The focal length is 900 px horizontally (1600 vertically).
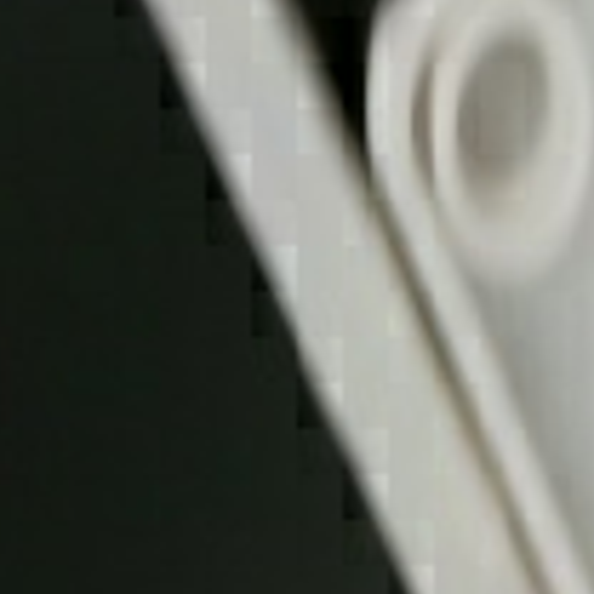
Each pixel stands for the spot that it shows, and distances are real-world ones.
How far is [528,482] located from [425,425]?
2.6 cm

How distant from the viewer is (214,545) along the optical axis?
0.248m

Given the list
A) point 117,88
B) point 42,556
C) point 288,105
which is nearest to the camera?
point 288,105

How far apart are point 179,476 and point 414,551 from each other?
0.226 feet

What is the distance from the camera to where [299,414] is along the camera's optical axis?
0.239 metres

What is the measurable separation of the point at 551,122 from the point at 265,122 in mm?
68

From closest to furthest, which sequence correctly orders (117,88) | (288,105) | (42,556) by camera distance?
(288,105)
(117,88)
(42,556)

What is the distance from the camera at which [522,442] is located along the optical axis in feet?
0.692

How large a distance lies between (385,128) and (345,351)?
29mm

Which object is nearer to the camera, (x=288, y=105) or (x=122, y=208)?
(x=288, y=105)

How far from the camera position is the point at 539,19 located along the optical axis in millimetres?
206

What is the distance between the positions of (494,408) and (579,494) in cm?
3.8

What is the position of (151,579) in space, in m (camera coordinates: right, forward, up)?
(-0.041, 0.250, -0.045)

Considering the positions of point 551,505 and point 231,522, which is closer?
point 551,505

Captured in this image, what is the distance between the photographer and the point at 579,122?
21.2cm

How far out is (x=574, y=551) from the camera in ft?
0.697

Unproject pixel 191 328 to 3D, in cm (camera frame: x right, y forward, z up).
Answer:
(-2.8, 23.8, -0.5)

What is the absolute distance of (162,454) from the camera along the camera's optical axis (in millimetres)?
244

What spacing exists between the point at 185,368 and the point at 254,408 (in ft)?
0.063

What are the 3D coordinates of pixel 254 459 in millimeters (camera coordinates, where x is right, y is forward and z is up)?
(-12, 243, -25)

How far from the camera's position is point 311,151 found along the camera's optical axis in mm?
197

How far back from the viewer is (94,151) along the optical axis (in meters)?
0.232
